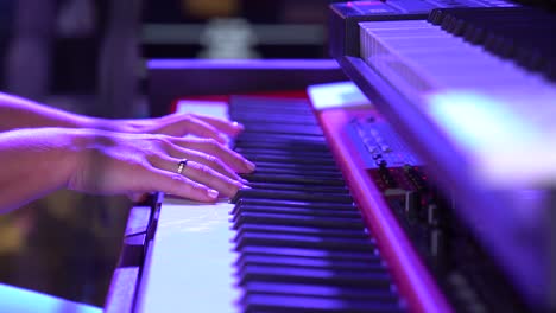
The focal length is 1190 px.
[INFO] the black key near x=322, y=291 real-world length: 0.09 m
[INFO] lens-to-black key near x=322, y=291 distance: 0.71 m
